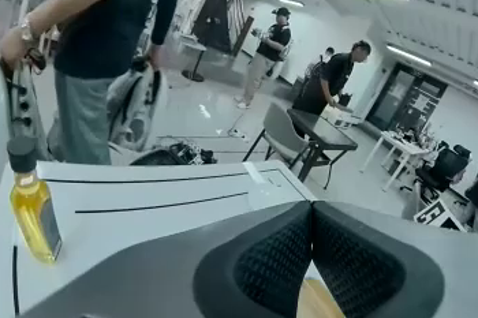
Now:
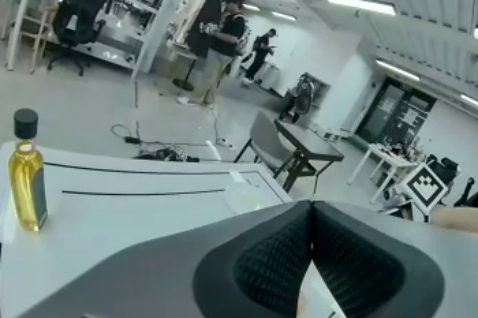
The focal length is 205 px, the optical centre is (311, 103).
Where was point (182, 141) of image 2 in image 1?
[194, 134]
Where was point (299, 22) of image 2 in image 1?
[307, 8]
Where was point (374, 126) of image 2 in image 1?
[385, 112]
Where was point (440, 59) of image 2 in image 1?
[453, 44]
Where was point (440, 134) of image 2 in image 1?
[452, 120]
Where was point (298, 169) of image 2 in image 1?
[313, 159]
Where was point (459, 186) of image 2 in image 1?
[471, 173]
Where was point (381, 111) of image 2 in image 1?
[392, 97]
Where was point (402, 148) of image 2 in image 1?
[413, 134]
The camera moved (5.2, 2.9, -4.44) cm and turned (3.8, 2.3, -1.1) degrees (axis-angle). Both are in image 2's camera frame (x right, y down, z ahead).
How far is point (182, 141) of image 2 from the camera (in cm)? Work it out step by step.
In image 1: (194, 134)
Lens distortion: too large to triangulate
Estimated depth: about 202.4 cm
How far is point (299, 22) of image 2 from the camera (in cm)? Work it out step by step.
In image 1: (307, 8)
Lens distortion: small
Corrected for the turn = (307, 8) rotated by (-3.8, -2.3, 1.1) degrees = (301, 24)
Shift in x = 301 - 299 = 2 px, too small to triangulate
Estimated depth: about 561.8 cm
